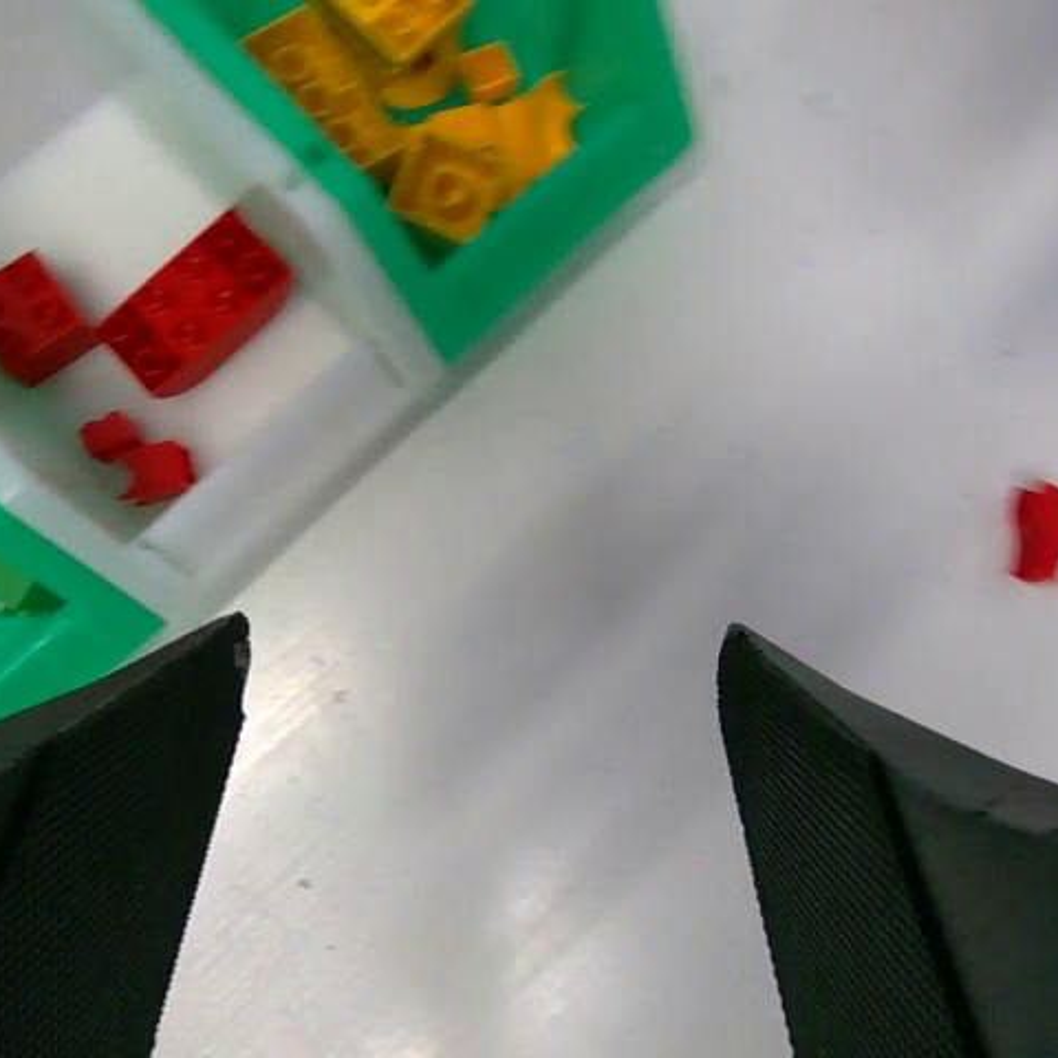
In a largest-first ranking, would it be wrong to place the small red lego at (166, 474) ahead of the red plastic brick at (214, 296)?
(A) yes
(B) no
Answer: A
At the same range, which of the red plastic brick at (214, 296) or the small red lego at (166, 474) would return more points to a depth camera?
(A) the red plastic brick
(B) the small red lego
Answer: A
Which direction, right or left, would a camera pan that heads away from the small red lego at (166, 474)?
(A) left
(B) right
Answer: B
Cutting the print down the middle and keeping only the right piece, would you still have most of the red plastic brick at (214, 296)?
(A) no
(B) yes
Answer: A
